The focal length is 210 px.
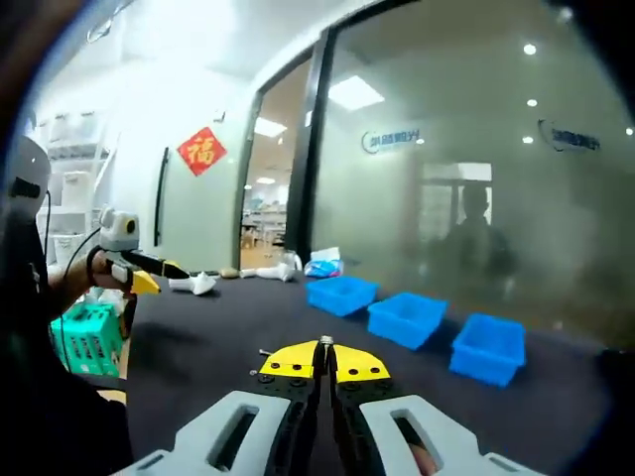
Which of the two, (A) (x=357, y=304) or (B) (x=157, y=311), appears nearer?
(B) (x=157, y=311)

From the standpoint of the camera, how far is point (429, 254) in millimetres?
578

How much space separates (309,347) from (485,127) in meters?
0.684

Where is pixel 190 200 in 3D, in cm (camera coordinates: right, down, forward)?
(-111.2, -35.7, 141.5)

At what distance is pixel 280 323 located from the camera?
1.260 ft

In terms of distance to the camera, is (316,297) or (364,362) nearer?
(364,362)

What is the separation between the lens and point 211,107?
134.7cm

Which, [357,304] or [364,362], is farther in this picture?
[357,304]

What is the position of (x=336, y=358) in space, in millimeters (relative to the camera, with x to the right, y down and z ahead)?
(4, 53, 88)

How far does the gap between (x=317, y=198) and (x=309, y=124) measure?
0.390 metres

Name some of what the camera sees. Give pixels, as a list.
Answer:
- screw (324,341)

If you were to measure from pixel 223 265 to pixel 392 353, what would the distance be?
1.692m

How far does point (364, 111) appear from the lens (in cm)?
73.3

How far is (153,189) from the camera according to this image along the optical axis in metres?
1.193

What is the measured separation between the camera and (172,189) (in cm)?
130.5

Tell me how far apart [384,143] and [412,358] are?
0.681 meters

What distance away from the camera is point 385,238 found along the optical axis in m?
0.694

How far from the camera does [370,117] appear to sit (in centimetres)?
71.5
